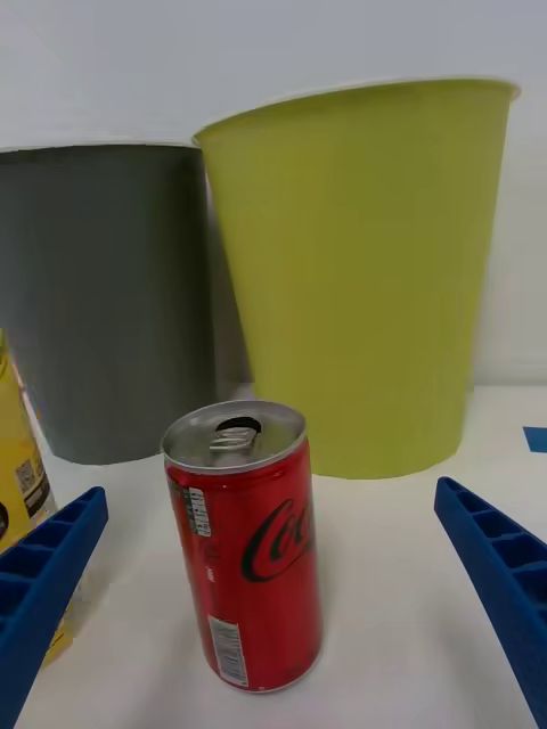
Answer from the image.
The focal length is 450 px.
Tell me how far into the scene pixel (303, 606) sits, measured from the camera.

167 mm

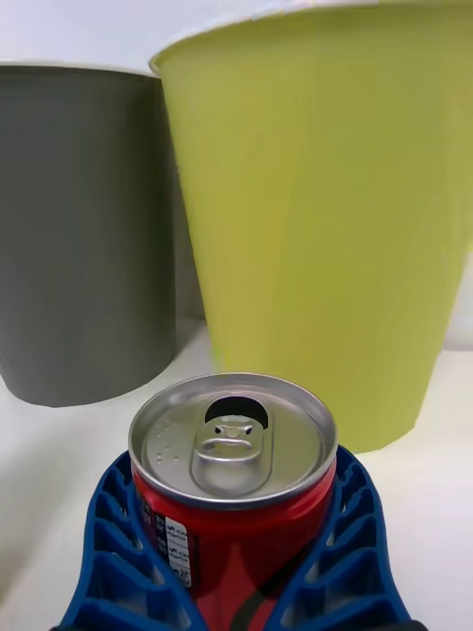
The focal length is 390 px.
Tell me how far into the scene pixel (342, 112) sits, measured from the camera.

153 mm

